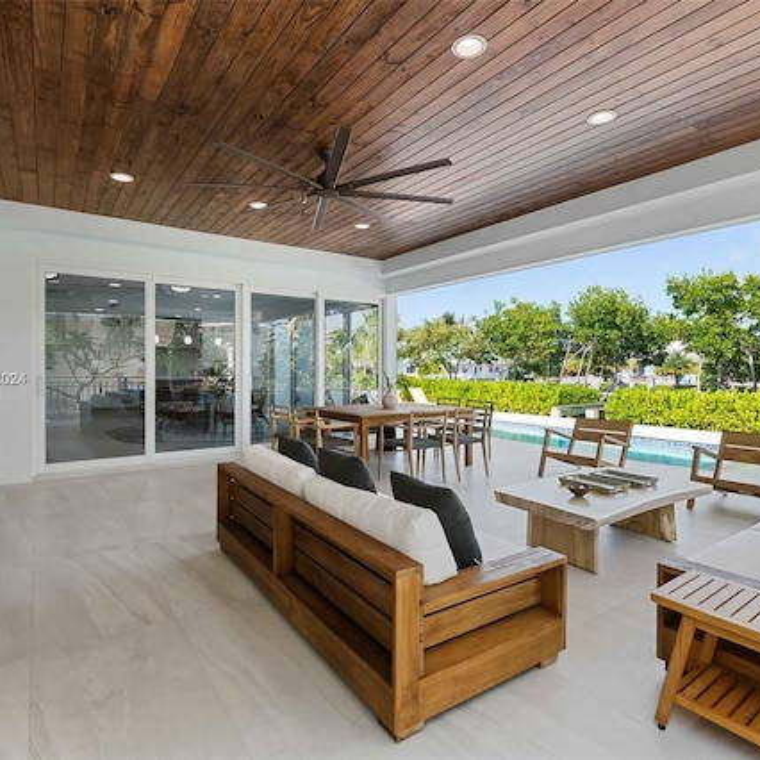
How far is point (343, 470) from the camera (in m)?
2.477
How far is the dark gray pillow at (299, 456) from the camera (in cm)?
309.2
